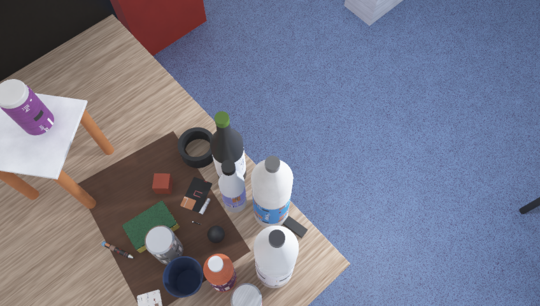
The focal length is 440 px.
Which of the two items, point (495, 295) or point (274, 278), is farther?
point (495, 295)

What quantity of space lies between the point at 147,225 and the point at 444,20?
1.96 metres

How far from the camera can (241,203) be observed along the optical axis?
1078 mm

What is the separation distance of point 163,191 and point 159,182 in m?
0.03

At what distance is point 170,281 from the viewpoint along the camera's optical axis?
1005 millimetres

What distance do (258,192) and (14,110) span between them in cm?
50.4

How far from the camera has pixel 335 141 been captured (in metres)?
2.01

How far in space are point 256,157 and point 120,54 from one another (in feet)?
2.69

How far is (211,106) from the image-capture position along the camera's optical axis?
208.5 cm

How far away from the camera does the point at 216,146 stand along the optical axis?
3.178 feet

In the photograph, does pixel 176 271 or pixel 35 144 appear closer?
pixel 35 144

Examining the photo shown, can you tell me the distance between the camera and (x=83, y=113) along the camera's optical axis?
998 millimetres

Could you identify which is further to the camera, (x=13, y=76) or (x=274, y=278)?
(x=13, y=76)

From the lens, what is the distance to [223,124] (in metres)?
0.89

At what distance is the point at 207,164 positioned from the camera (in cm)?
116.6

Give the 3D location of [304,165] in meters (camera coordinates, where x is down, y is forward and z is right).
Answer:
(0.056, 1.960, 0.155)

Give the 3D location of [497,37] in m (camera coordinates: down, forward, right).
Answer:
(-0.600, 2.273, 1.181)
